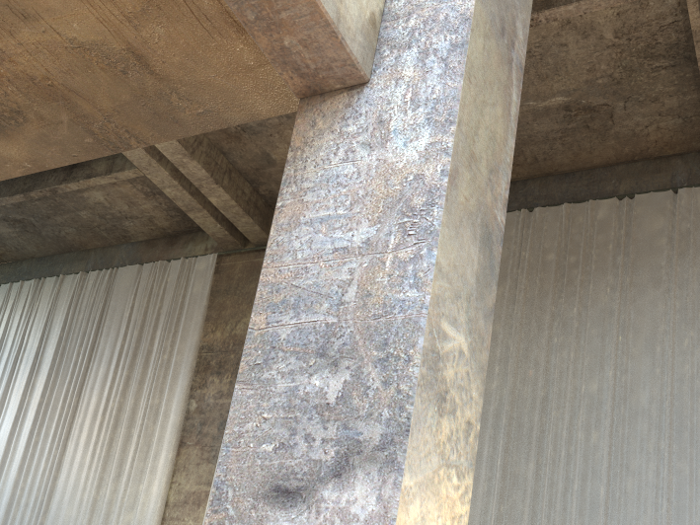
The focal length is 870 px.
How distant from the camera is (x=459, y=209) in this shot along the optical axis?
128 inches

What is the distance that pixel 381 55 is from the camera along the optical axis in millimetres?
3661

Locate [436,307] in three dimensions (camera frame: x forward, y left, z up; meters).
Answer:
(2.99, -0.29, -0.15)

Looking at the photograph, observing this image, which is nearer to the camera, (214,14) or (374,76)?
(374,76)

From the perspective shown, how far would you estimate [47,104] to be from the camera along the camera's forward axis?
494cm

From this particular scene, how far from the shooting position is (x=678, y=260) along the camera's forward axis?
12.0 metres

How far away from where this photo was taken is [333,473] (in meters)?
2.74

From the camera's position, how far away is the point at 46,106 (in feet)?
16.3

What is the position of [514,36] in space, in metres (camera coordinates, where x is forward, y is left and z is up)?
(4.02, -0.70, 0.95)

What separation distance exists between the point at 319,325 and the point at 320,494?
2.10 ft

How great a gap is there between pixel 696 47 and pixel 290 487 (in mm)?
9335

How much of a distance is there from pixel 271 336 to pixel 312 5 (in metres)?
1.19

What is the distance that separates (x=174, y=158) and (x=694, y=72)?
7.46m

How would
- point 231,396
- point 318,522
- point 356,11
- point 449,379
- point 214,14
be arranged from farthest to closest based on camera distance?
point 231,396 → point 214,14 → point 356,11 → point 449,379 → point 318,522

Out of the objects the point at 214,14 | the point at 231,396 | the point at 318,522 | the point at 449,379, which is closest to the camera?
the point at 318,522

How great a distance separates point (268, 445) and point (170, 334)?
13090 millimetres

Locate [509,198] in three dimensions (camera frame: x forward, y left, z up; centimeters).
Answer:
(1399, -246, 94)

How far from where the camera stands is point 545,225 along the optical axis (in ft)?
43.4

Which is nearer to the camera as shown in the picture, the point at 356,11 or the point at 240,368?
the point at 240,368

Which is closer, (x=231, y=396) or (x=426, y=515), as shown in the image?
(x=426, y=515)

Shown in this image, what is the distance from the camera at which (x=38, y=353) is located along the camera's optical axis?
1718 cm

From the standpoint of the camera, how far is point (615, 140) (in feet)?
42.6

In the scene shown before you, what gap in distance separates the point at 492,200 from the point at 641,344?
869cm
